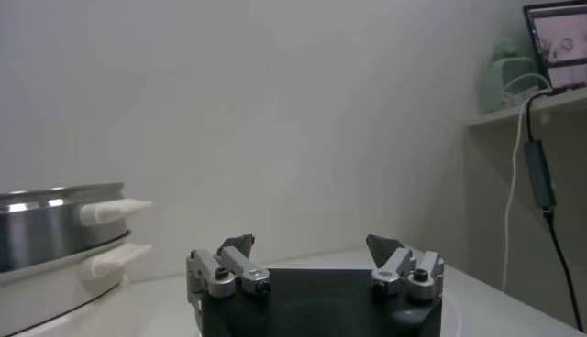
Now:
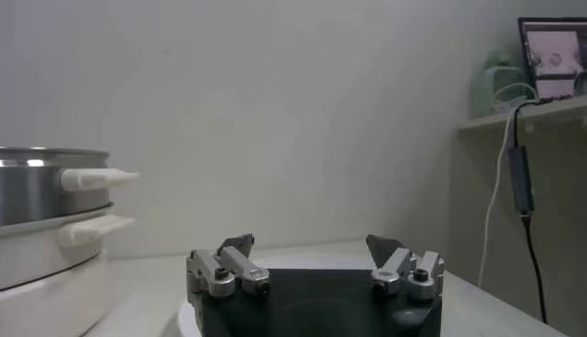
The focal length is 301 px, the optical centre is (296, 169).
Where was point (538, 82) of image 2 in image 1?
[550, 70]
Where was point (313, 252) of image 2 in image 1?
[330, 262]
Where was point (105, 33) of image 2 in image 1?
[113, 64]
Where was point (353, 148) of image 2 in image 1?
[363, 154]
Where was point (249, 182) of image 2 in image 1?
[261, 196]
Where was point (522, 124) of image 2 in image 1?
[536, 115]
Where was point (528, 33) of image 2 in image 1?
[535, 20]
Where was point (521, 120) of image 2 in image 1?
[534, 112]
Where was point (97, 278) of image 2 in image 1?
[120, 306]
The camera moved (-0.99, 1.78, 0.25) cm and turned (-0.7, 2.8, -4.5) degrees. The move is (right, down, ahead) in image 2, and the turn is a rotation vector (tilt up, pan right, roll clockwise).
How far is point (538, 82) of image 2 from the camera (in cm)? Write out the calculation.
Match in image 1: (550, 70)
Lens distortion: small
With the camera's turn undone = (550, 70) rotated by (0.7, -2.8, 4.5) degrees = (533, 89)
Parallax in y = 89 - 82 = 7 px, too small to triangulate
Estimated depth ≈ 78.5 cm
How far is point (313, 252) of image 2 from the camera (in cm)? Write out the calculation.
Match in image 1: (330, 262)
Lens distortion: small
With the camera's turn undone = (330, 262) rotated by (0.7, -2.8, 4.5) degrees = (308, 259)
Parallax in y = 259 - 252 = 7 px, too small to triangulate
Estimated depth ≈ 67.5 cm
